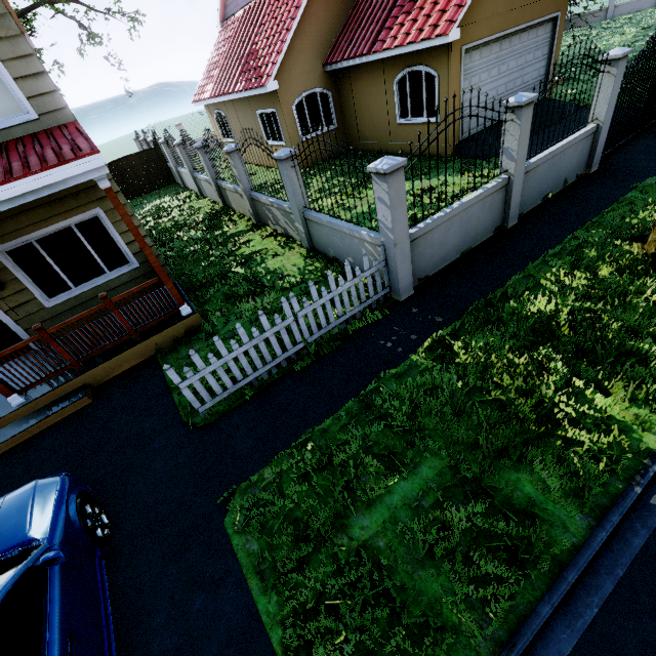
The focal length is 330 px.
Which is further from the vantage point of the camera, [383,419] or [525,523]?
[383,419]

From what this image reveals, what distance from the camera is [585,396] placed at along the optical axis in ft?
13.6

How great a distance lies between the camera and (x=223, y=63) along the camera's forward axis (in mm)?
16906

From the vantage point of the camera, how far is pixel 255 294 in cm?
750

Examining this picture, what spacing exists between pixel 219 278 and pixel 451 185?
281 inches

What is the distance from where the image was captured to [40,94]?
566 cm

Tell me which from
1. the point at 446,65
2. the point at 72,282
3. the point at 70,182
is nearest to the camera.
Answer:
the point at 70,182

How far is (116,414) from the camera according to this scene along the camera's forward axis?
5.64 m

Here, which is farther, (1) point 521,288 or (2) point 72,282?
(2) point 72,282

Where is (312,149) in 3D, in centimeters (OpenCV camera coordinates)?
(-72, -806, 1478)

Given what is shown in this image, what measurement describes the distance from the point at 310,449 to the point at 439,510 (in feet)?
5.67

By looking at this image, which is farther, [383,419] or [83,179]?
[83,179]

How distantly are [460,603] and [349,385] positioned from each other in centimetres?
275

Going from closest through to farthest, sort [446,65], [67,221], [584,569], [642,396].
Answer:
1. [584,569]
2. [642,396]
3. [67,221]
4. [446,65]

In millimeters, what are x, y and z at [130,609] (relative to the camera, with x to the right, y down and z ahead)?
(-2082, 2969, 3461)

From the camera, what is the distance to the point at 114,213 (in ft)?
22.8

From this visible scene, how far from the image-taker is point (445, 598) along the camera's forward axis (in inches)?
116

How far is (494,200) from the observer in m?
6.84

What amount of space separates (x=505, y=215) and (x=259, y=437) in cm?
685

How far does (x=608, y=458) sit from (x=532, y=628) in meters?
1.94

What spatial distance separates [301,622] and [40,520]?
9.59 feet

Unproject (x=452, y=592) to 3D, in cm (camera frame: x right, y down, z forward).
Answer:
(116, 246, 304)

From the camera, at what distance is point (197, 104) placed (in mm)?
19422
